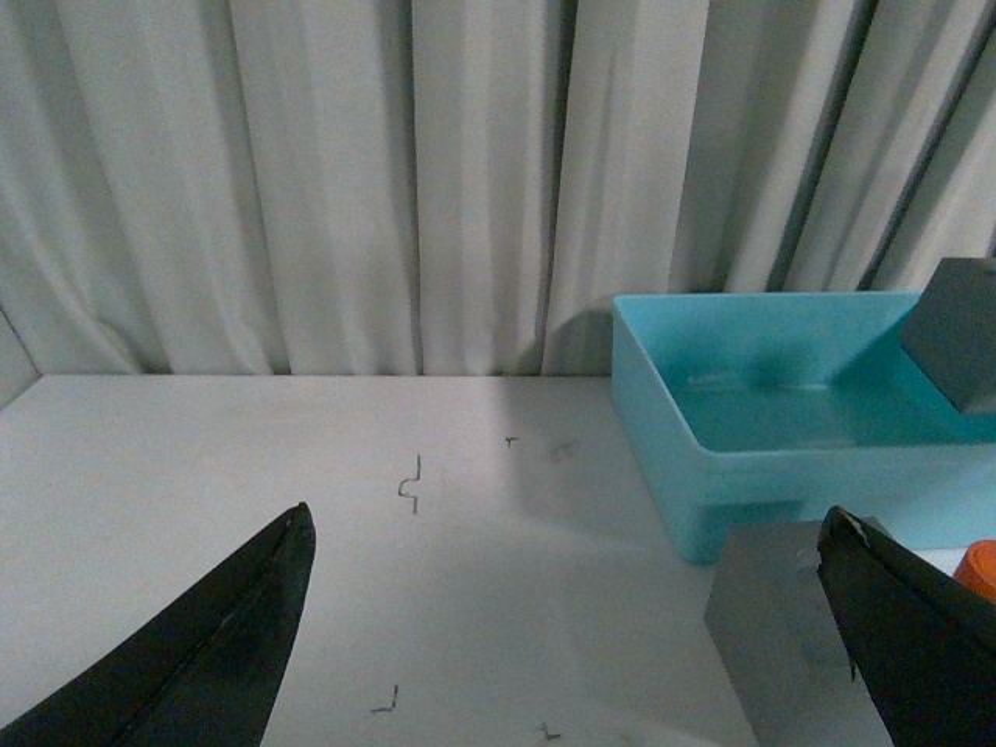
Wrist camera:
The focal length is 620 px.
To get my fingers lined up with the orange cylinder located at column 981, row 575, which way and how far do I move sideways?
right 246 mm
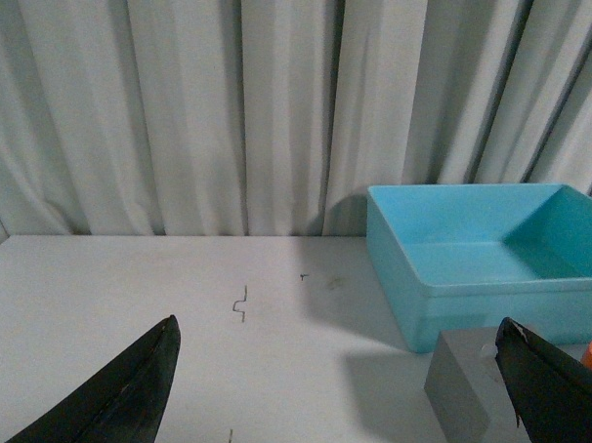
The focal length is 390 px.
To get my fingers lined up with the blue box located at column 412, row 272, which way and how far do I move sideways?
right 112 mm
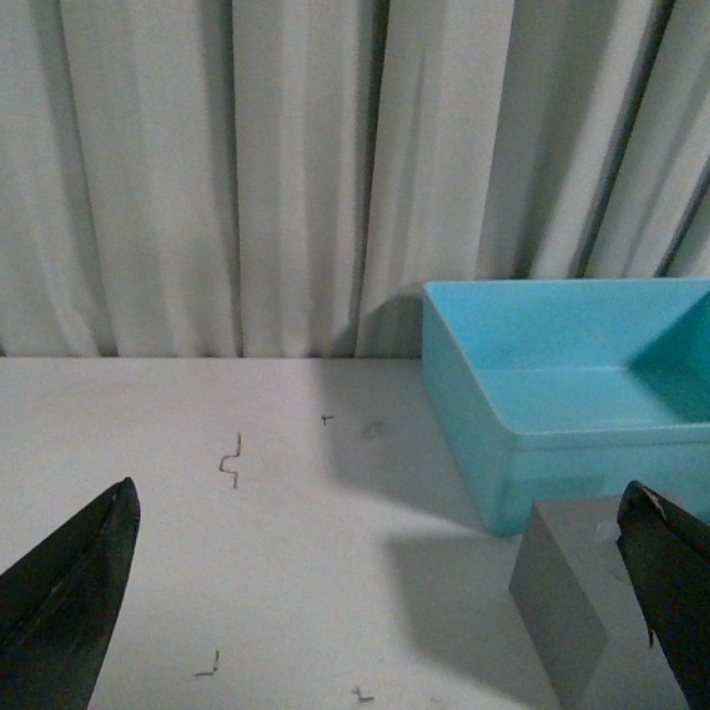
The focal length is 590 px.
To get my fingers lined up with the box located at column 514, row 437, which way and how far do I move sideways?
right 119 mm
